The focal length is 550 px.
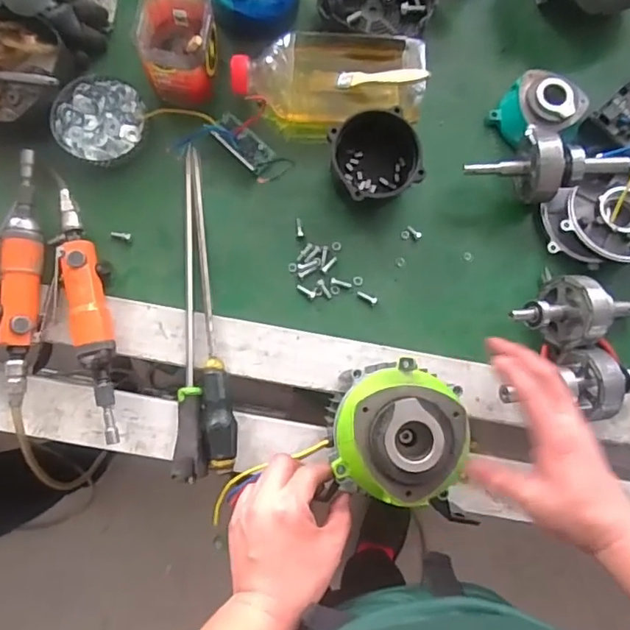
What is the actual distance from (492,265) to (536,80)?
8.61 inches

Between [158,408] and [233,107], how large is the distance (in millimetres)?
364

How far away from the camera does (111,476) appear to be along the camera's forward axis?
1283mm

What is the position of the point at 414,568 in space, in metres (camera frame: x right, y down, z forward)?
(0.238, 0.605, 1.301)

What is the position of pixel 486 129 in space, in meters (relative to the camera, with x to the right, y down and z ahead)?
(0.209, -0.226, 0.667)

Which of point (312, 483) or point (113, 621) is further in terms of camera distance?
point (113, 621)

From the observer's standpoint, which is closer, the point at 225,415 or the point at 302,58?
the point at 225,415

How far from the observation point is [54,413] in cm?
60.3

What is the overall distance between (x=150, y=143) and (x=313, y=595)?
499 millimetres

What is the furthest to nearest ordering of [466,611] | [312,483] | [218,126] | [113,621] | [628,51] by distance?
1. [113,621]
2. [628,51]
3. [218,126]
4. [312,483]
5. [466,611]

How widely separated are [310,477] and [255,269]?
0.850ft

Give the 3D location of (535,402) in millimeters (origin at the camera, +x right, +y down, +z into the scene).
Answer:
(172, 68, 425)

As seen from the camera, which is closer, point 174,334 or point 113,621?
point 174,334

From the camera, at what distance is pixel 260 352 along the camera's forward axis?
61.2 cm

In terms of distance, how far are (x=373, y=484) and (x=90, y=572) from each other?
1.098 metres

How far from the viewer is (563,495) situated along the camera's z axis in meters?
0.406

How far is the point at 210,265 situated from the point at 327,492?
28.1 cm

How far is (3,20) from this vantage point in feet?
1.917

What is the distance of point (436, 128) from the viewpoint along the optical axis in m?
0.664

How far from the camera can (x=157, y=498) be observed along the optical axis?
4.281 ft

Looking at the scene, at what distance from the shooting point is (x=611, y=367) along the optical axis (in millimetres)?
552

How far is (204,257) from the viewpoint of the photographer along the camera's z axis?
61.9cm

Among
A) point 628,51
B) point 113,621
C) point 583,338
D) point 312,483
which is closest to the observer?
point 312,483
